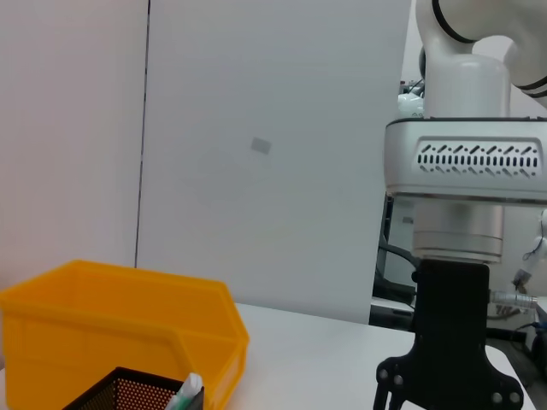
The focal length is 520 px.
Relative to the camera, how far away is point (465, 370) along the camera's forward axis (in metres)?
0.358

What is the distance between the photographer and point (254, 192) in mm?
833

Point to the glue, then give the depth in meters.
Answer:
(188,391), 0.360 meters

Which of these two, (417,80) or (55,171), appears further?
(417,80)

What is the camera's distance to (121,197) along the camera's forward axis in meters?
0.811

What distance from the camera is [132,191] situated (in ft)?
2.752

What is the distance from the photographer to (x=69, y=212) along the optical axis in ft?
2.259

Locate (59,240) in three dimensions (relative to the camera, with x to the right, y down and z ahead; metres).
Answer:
(-0.269, 0.043, 0.676)

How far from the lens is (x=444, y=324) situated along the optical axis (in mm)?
365

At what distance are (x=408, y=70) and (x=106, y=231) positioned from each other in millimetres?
2083

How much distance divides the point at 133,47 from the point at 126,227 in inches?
10.96

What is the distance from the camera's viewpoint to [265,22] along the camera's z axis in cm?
79.3

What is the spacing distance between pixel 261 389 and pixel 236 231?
0.308m

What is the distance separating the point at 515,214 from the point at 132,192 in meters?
2.360

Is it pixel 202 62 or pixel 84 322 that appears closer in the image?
pixel 84 322

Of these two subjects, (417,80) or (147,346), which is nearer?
(147,346)

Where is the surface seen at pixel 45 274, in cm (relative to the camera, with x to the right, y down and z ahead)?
(-23.3, 7.1, 55.2)

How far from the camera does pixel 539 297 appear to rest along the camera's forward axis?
8.630ft
